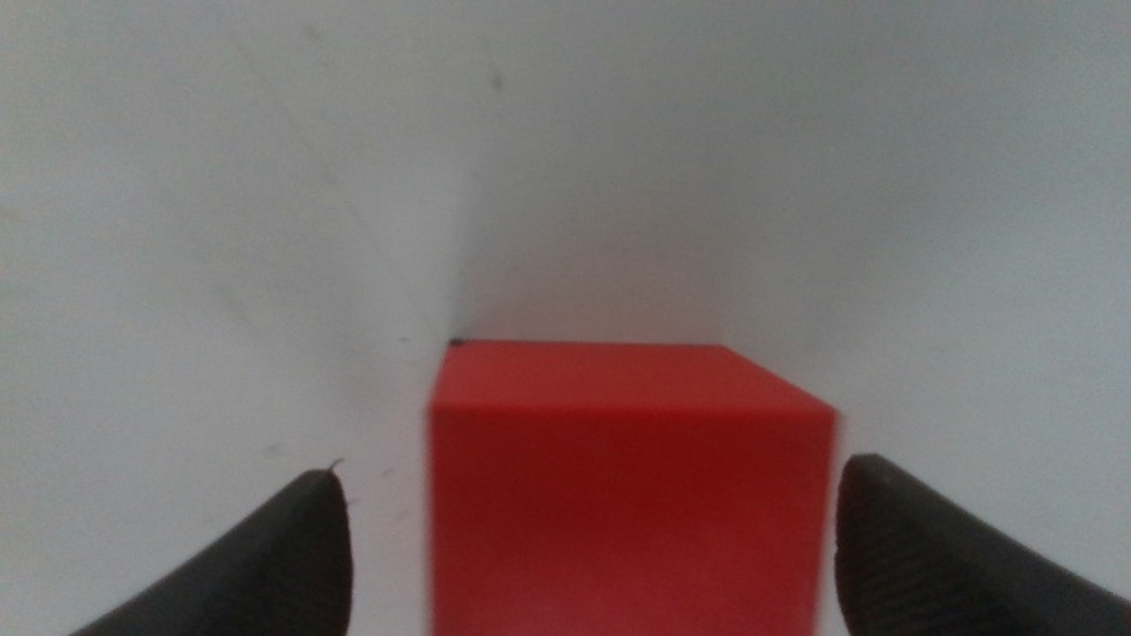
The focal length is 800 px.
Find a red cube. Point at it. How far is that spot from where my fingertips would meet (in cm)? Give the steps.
Where the fingertips would meet: pixel (599, 514), depth ≈ 11.9 cm
Red cube: pixel (630, 486), depth ≈ 10.9 cm
Forward = object depth - fingertip depth = 10.9 - 11.9 = -1.0 cm
Right of the fingertips ≈ 0.4 cm
Down from the fingertips ≈ -0.6 cm
Straight-line distance = sqrt(forward^2 + right^2 + down^2) = sqrt((-1.0)^2 + 0.4^2 + (-0.6)^2) = 1.2 cm
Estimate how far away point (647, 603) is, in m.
0.113
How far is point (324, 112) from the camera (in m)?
0.137
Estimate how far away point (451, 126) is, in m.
0.139
